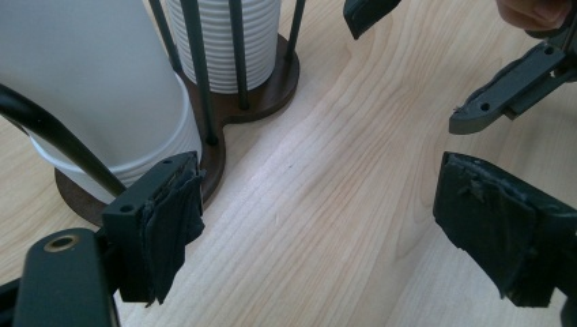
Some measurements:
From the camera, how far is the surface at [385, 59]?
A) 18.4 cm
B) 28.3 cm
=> B
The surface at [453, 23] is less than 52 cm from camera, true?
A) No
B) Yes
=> B
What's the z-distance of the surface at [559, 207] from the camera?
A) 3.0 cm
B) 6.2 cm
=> B
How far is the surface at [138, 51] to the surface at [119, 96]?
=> 1.9 cm.
